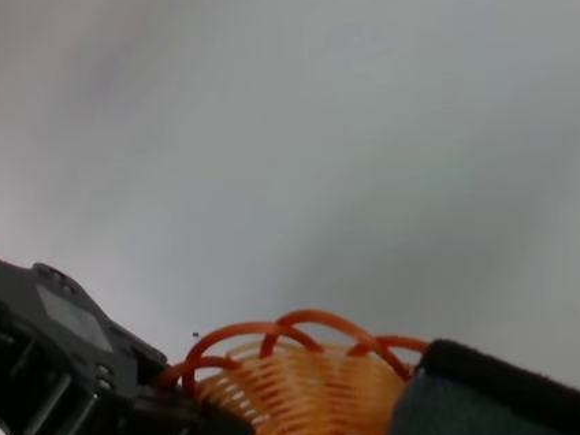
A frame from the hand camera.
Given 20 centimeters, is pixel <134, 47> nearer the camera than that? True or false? False
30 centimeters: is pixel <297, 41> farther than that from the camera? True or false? True
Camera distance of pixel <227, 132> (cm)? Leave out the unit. 39.2
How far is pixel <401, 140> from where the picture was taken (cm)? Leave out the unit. 36.9
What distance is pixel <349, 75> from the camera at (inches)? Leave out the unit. 15.1
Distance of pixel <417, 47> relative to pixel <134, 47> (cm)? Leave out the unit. 14.1
